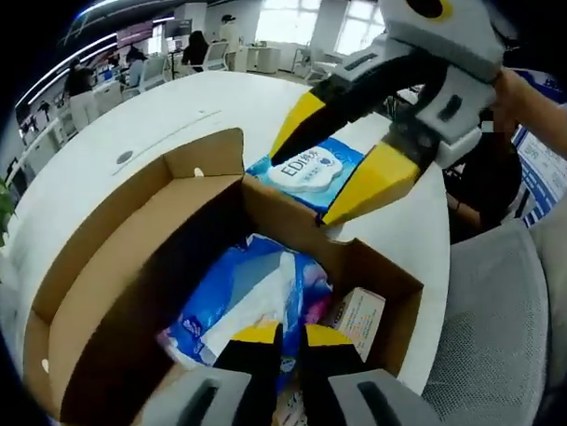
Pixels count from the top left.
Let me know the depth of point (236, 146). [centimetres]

14.3 centimetres

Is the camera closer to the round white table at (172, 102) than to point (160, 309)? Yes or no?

No

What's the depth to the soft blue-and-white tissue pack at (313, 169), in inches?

9.3 inches

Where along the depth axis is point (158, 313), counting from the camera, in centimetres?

10.4 centimetres

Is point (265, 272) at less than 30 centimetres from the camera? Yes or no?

Yes

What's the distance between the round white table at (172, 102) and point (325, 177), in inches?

22.0 inches

